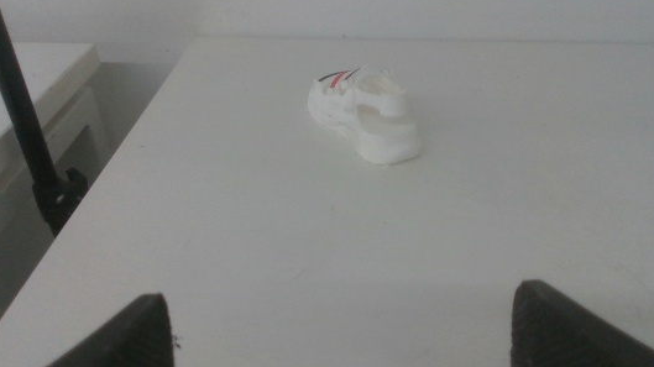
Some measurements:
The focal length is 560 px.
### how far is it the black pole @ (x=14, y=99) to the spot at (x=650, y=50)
Estimated: 604 mm.

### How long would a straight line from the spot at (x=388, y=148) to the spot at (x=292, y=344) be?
I get 173 mm.

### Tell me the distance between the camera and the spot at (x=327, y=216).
The spot at (x=327, y=216) sits about 369 mm away.

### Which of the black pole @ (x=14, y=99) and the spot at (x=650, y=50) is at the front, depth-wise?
The black pole @ (x=14, y=99) is closer to the camera.

